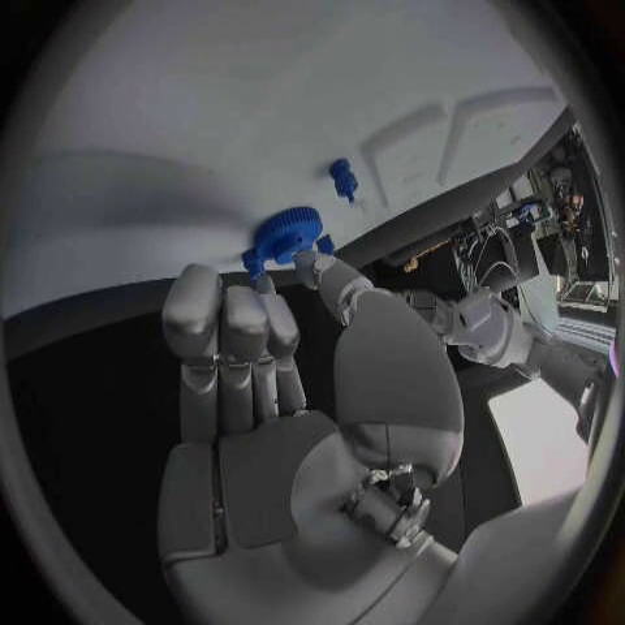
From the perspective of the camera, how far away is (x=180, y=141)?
0.135 feet

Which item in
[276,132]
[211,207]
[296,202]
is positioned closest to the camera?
[276,132]

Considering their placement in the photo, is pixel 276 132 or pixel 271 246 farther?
pixel 271 246

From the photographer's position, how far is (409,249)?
3.682ft

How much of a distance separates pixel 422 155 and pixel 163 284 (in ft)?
0.772

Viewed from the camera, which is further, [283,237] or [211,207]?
[283,237]

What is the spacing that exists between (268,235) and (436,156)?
0.143 m

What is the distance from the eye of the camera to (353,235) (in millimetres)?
227

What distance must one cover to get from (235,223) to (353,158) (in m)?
0.083

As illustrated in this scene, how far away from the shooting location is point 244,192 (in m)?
0.084

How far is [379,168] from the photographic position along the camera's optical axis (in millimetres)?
101

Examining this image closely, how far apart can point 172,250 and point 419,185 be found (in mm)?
218

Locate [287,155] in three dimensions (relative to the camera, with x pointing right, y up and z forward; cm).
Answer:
(-1.0, 6.1, 7.2)

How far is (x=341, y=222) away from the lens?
17.5 centimetres

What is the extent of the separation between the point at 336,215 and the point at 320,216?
1.9 centimetres

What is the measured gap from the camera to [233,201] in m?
0.087

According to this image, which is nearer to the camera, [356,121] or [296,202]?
[356,121]

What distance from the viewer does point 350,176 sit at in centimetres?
8.9

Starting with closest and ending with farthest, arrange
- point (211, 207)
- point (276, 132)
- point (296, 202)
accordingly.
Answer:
point (276, 132)
point (211, 207)
point (296, 202)

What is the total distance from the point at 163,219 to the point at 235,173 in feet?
0.143

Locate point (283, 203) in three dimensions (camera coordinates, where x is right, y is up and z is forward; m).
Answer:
(-0.016, 0.058, 0.109)

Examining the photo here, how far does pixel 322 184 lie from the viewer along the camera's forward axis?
10.4cm

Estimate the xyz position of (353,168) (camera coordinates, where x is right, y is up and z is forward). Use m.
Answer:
(0.030, 0.074, 0.097)
